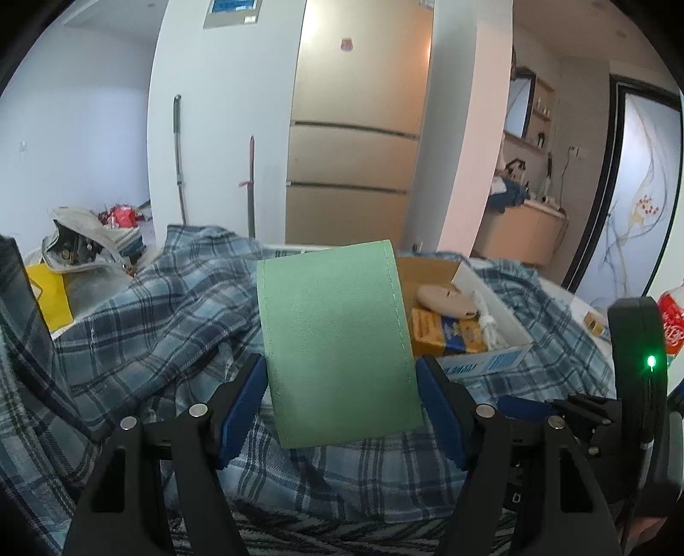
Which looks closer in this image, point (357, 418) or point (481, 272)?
point (357, 418)

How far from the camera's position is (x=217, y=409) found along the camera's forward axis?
73 millimetres

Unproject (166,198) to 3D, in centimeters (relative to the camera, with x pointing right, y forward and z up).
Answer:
(-111.6, 132.5, 57.3)

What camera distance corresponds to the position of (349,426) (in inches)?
4.31

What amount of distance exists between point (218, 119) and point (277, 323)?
5.104 ft

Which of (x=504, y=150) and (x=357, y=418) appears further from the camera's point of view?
(x=504, y=150)

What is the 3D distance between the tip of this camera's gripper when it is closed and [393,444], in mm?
103

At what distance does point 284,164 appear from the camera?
1.368 metres

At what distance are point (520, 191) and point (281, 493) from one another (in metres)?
1.572

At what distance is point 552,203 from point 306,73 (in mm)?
1829

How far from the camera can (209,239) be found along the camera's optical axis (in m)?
0.345

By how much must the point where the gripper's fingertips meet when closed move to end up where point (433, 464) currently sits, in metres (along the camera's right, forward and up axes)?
(0.070, 0.028, -0.099)

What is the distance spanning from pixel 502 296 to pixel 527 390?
18.2 centimetres

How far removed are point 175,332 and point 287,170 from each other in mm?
886

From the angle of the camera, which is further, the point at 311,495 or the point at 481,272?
the point at 481,272

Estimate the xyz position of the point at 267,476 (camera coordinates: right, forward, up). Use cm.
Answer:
(-4.9, 13.7, -12.5)

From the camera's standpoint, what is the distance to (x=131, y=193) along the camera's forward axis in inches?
89.57

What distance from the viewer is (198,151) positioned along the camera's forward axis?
47.93 inches

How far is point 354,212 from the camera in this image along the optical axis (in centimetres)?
107.0

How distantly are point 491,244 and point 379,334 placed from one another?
1.528 m

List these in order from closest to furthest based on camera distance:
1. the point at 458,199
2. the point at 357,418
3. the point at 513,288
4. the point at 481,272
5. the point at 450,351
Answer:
the point at 357,418 → the point at 450,351 → the point at 513,288 → the point at 481,272 → the point at 458,199

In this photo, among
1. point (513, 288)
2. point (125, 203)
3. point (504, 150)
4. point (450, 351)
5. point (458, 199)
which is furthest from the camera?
point (125, 203)

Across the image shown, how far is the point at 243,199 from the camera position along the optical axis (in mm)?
1441

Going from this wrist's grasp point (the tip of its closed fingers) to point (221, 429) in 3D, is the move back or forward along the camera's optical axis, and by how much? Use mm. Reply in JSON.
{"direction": "back", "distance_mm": 65}

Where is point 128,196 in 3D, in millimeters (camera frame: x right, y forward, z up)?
(-2572, 2239, 1109)

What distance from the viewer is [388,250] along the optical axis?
130 millimetres

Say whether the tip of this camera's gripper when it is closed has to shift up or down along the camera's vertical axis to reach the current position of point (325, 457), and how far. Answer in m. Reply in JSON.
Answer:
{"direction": "down", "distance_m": 0.082}
